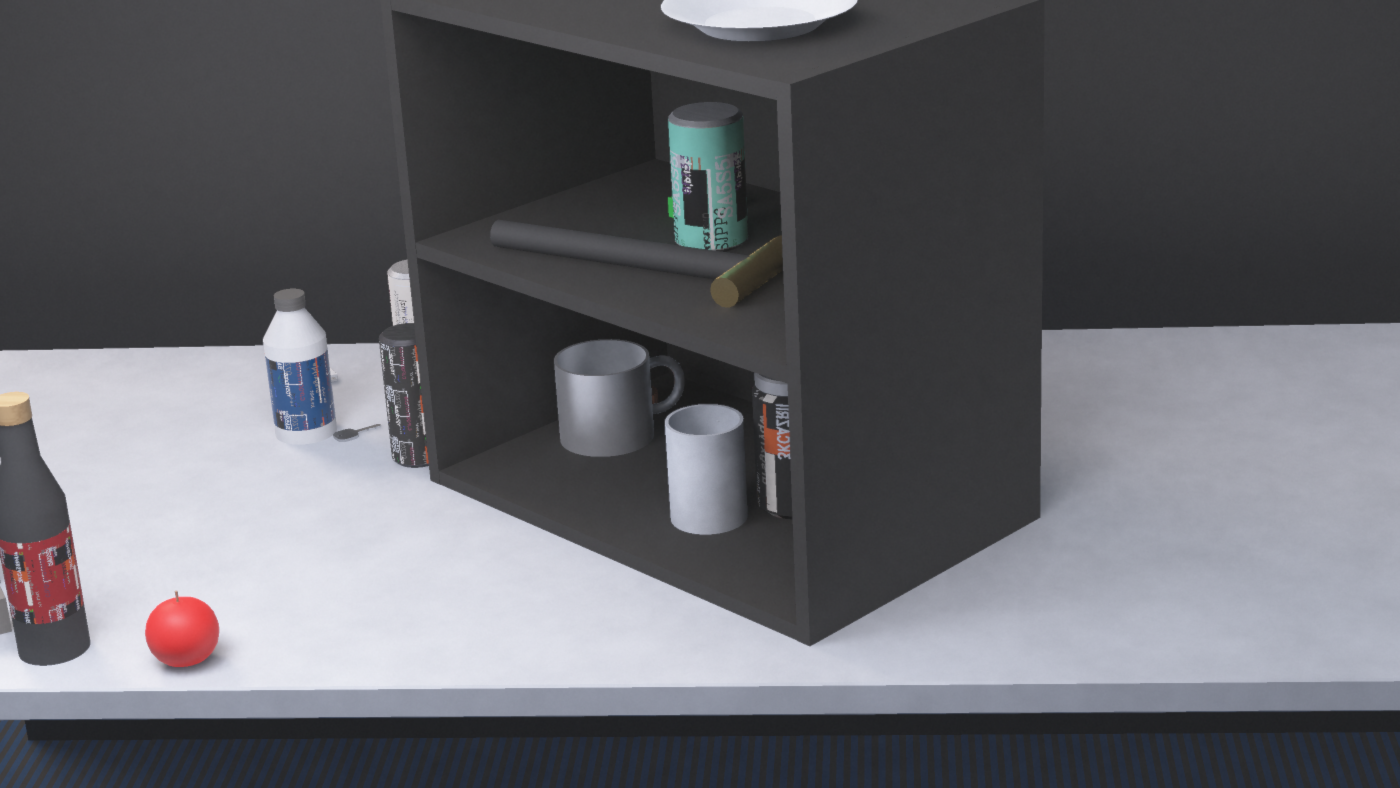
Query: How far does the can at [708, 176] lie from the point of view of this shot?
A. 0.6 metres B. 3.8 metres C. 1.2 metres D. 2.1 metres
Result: D. 2.1 metres
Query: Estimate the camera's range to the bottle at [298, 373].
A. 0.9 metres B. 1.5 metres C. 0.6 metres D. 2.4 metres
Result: D. 2.4 metres
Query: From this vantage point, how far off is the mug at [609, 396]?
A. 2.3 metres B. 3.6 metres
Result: A. 2.3 metres
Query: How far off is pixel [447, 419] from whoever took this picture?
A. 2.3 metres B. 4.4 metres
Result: A. 2.3 metres
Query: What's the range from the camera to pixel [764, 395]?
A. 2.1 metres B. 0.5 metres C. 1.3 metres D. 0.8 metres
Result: A. 2.1 metres
